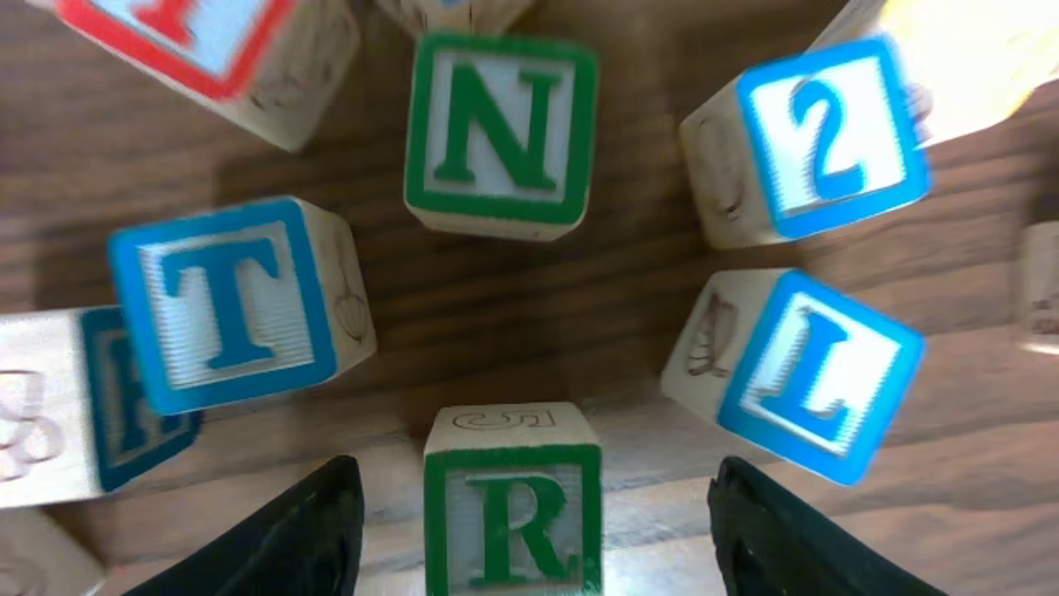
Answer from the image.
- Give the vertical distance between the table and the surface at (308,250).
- 3.1 cm
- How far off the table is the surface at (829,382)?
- 3.1 cm
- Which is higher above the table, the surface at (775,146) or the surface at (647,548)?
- The surface at (775,146)
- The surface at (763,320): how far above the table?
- 3.0 cm
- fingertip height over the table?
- 2.5 cm
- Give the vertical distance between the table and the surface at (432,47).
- 3.1 cm
